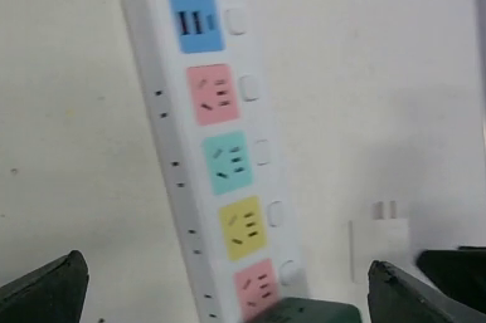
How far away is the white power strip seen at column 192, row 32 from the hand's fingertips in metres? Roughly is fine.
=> 0.18
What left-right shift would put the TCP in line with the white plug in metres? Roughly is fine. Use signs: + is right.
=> +0.12
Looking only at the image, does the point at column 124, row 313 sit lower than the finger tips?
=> yes
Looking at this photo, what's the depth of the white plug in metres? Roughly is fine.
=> 0.42
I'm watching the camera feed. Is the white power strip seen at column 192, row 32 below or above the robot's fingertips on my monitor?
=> above
